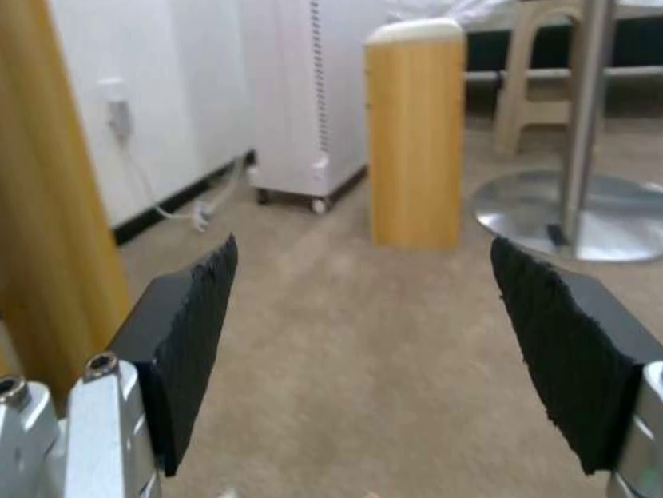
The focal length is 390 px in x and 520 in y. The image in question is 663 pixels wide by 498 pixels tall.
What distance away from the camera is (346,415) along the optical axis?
0.642 m

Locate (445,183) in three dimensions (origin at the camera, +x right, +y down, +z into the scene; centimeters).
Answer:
(28.6, -12.4, 97.3)

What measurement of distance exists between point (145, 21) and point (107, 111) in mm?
267

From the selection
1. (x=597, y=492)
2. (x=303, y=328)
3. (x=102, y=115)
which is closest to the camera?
(x=597, y=492)

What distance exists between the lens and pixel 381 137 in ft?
3.214

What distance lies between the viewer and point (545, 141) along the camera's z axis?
1675mm

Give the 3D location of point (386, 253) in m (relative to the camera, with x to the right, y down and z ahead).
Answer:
(0.148, 0.009, 1.043)

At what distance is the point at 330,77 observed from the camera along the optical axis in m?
1.190

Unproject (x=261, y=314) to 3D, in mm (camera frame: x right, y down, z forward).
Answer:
(-158, 111, 886)

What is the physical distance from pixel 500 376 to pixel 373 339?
0.241 meters

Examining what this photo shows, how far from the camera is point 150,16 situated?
1.293 meters

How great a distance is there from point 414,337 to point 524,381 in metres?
0.206

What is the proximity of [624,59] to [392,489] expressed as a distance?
1932 mm

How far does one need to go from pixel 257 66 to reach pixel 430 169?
1.988 ft

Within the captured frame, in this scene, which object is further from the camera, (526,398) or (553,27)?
(553,27)

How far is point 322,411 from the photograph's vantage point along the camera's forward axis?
25.74 inches

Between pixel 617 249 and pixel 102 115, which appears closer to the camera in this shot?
pixel 617 249

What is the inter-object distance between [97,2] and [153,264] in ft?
1.962

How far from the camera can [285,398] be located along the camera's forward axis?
0.685 m

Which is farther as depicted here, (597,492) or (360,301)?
(360,301)

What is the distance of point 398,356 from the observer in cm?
73.6

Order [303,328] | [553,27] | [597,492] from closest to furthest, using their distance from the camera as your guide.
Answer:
[597,492], [303,328], [553,27]

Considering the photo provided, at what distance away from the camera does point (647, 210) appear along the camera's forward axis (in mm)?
1040
